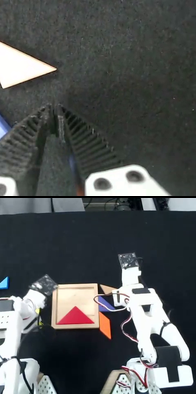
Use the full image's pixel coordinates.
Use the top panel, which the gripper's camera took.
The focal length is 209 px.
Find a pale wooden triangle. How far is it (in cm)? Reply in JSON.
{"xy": [15, 65], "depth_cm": 13.0}
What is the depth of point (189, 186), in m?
0.141
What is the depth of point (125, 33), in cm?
13.4
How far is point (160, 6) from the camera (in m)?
0.132
